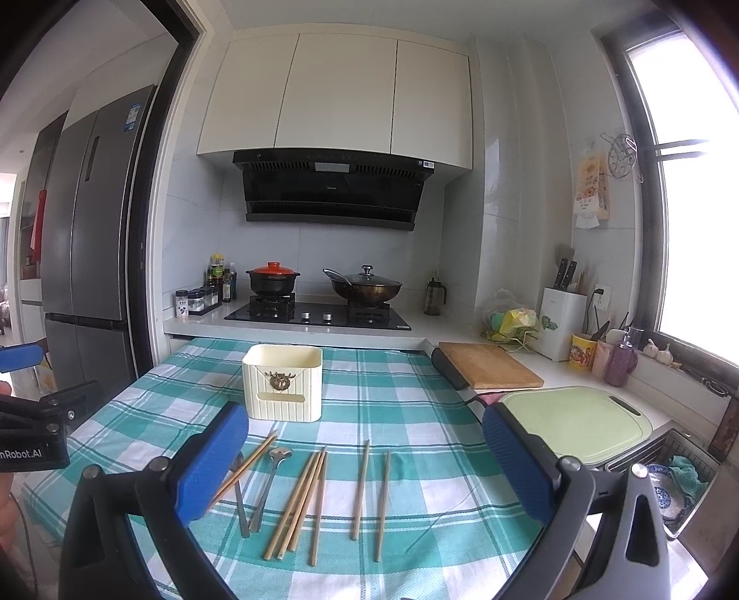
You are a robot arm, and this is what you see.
1. Which of the spot at [384, 248] and the spot at [537, 302] is the camera farther from?
The spot at [384, 248]
2. Which of the spot at [260, 304] and the spot at [223, 496] is the camera farther from?
The spot at [260, 304]
3. Which of the spot at [236, 357] and the spot at [472, 134] is the camera farther from?
The spot at [472, 134]
